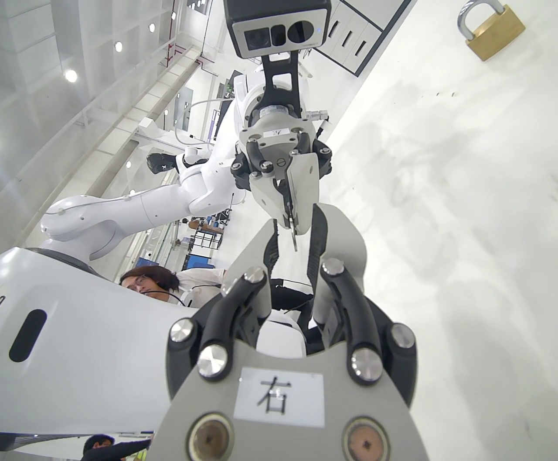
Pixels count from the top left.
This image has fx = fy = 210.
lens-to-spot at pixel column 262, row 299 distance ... 3.5 in
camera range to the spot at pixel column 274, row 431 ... 1.9 in
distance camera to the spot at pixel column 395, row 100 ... 12.5 in
